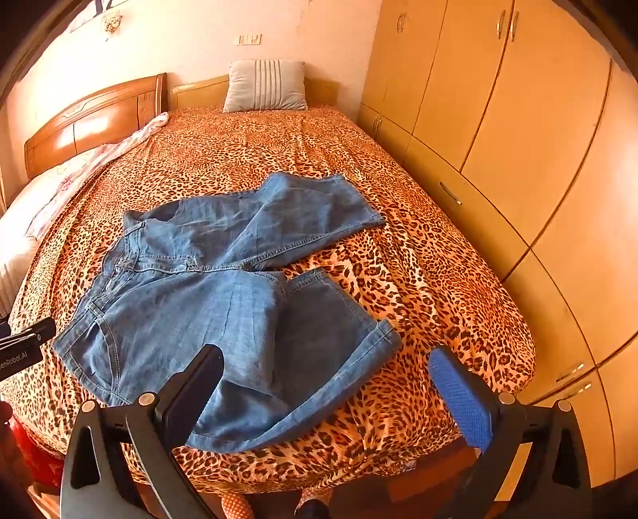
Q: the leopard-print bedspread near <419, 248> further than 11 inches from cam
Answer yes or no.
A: yes
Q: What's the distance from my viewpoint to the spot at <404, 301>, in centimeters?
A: Looks like 39.1 centimeters.
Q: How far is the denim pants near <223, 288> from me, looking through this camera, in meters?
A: It's roughly 0.327 meters from the lens.
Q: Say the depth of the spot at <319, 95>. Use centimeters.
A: About 151.0 centimeters.
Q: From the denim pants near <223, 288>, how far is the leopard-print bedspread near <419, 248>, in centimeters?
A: It's about 38.9 centimeters.
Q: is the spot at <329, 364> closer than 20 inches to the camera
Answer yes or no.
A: yes
